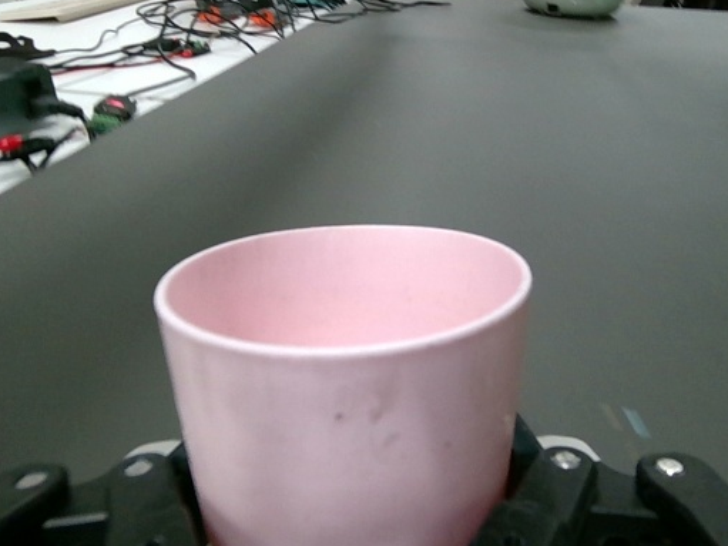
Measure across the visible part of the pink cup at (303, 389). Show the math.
Physical span: about 6.0 cm
Edge pixels: (174, 389), (517, 389)
Apparent span = 517 - 174 = 343 px
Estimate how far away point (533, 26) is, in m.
1.16
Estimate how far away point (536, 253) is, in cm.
36.6
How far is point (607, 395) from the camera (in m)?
0.26
